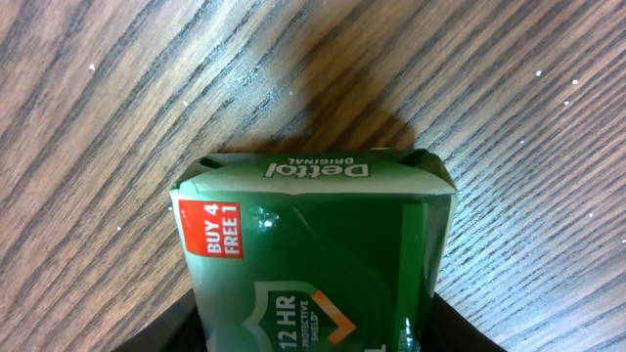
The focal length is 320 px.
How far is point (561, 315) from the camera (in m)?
0.098
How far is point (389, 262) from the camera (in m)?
0.059
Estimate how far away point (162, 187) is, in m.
0.086
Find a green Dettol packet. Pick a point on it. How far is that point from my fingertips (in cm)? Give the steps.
Where the fingertips would meet: at (309, 291), depth ≈ 9.5 cm
Green Dettol packet: at (314, 230), depth ≈ 5.7 cm
Ahead = object depth - fingertip depth = 5.7 - 9.5 = -3.8 cm
Right of the fingertips ≈ 0.1 cm
Down from the fingertips ≈ -2.5 cm
Distance = √(ahead² + right² + down²) = √((-3.8)² + 0.1² + (-2.5)²) = 4.5 cm
